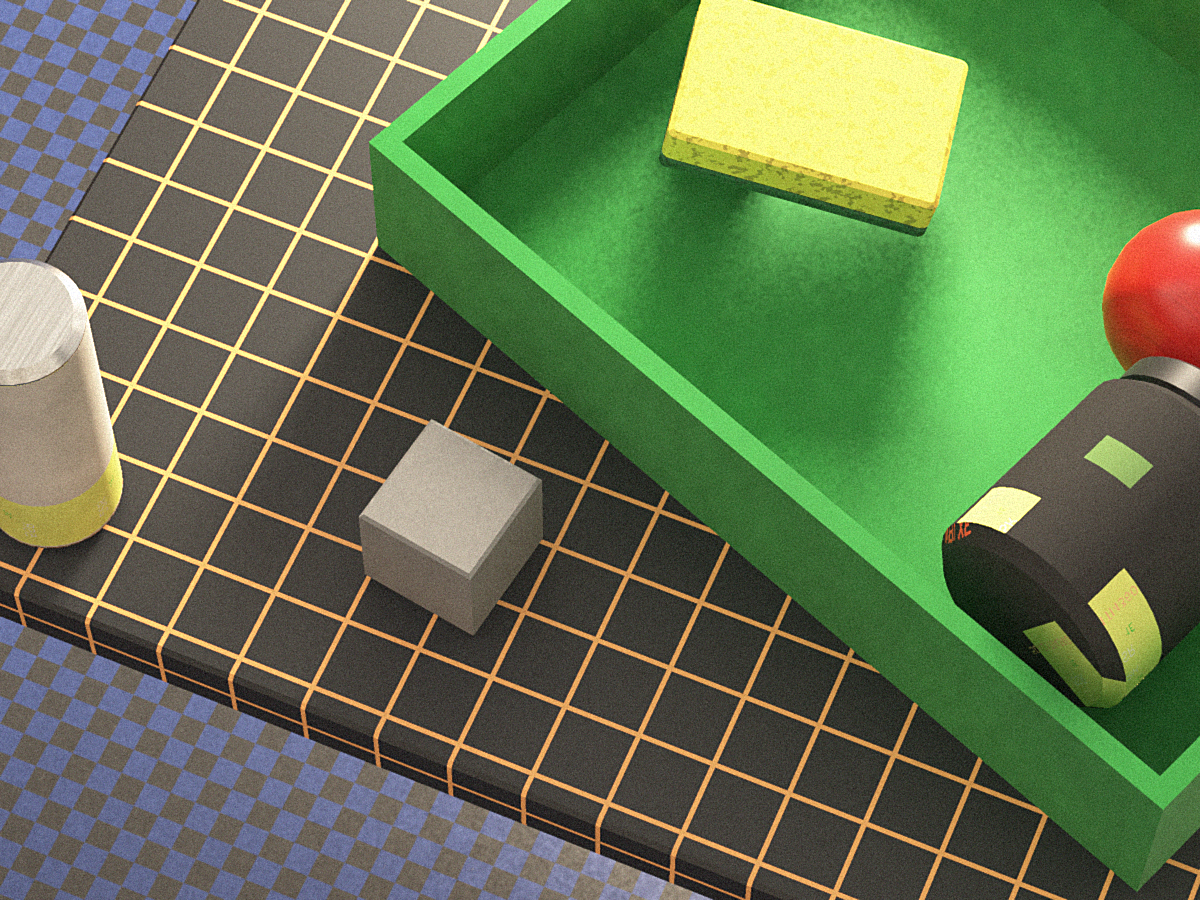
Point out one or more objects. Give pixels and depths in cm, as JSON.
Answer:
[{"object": "sponge", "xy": [814, 114], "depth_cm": 152.6}]

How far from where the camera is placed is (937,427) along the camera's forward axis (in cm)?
152.6

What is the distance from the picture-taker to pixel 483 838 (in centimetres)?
214.4

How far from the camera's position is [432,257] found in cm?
153.4

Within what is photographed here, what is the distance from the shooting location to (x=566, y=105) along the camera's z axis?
1.597 m

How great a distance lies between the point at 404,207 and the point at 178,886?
27.97 inches

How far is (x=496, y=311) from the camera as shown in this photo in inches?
59.94

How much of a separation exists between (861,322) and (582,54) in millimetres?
158

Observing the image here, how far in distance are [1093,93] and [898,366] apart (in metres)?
0.155

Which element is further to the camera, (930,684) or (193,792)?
(193,792)

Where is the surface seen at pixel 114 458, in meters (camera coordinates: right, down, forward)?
(-0.185, 0.003, 1.485)

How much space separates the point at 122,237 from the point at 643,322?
0.213 metres

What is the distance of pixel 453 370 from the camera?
5.057 ft

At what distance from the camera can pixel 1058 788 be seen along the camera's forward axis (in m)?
1.426

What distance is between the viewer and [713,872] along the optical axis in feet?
4.728

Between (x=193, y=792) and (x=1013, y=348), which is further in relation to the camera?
(x=193, y=792)

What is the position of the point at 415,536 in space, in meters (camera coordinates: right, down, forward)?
(-0.068, 0.032, 1.450)
